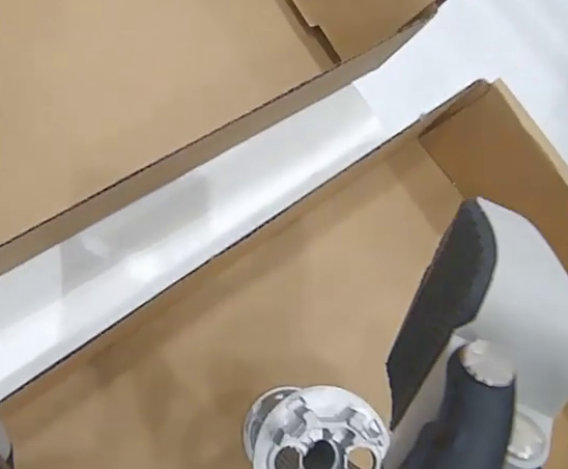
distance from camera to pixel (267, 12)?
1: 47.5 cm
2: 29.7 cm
2
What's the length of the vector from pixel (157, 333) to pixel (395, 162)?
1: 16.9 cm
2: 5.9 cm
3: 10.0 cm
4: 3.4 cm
1
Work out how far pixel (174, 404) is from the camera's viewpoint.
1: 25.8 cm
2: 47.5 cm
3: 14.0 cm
1
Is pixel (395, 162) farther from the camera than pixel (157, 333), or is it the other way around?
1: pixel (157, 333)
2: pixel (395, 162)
2
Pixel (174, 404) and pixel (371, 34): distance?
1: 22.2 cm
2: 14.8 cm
1
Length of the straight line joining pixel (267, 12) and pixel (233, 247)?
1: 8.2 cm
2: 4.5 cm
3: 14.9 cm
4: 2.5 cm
3
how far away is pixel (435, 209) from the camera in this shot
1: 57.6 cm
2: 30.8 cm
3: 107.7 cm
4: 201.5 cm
2
